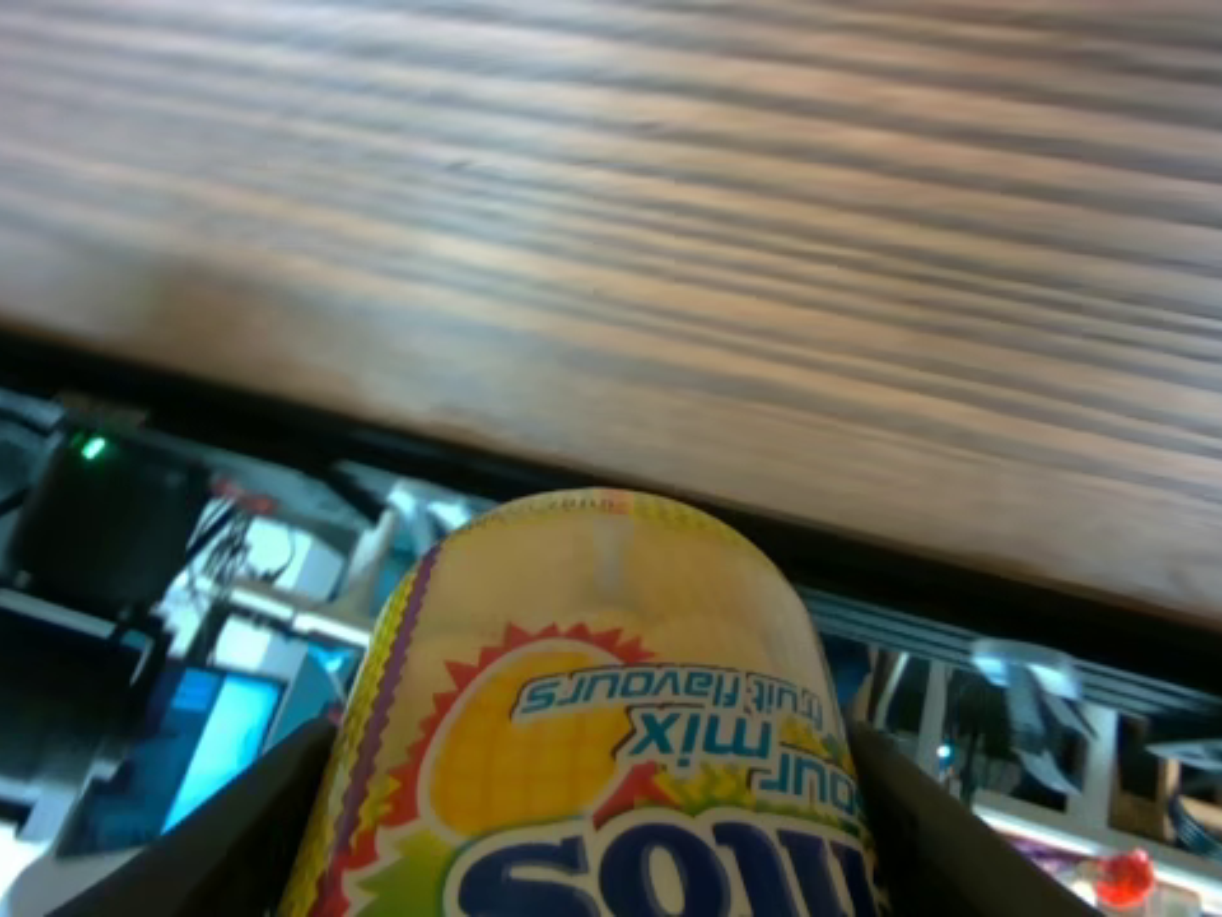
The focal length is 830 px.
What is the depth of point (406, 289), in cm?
19.2
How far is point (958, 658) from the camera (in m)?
0.276
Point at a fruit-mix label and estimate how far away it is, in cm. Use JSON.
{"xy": [579, 775], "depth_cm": 6.6}
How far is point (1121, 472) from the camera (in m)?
0.170
